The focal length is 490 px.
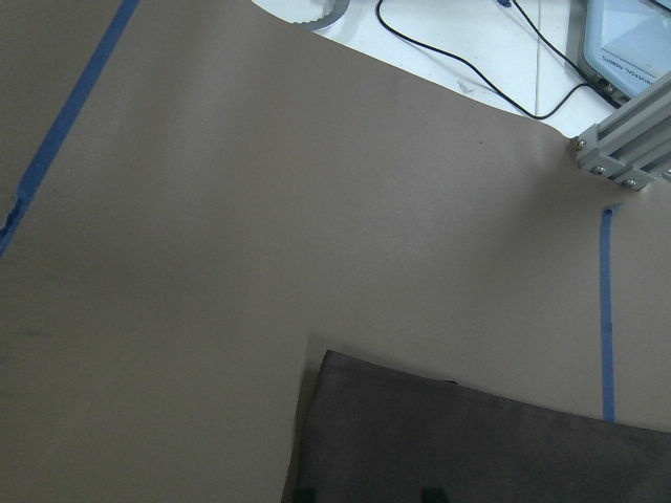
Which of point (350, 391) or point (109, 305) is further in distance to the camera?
point (350, 391)

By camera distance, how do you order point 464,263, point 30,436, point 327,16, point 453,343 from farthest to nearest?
point 327,16
point 464,263
point 453,343
point 30,436

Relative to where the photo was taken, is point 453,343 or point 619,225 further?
point 619,225

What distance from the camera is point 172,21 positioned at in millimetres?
342

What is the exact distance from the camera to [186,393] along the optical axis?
0.862 feet

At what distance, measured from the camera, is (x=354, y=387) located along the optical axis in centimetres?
28.9

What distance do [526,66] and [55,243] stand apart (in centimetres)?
56.3

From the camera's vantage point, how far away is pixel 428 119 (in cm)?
38.3

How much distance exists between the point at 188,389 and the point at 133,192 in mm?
121

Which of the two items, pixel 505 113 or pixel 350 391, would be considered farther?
pixel 505 113

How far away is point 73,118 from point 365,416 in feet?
0.822

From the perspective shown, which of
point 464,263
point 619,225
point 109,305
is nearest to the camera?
point 109,305

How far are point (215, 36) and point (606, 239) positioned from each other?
0.343 metres

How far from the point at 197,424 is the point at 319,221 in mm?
144

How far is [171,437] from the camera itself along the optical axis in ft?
0.831

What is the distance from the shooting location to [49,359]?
0.815 ft

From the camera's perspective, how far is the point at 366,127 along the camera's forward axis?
36.2cm

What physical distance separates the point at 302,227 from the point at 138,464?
16.3cm

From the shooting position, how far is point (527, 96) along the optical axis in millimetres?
584

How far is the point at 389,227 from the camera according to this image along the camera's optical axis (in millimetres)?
339

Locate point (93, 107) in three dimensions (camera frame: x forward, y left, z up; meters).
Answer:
(0.302, 0.150, 0.091)

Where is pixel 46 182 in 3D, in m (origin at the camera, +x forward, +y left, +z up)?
(0.278, 0.165, 0.041)

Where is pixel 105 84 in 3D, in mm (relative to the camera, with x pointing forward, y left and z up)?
(310, 147, 108)
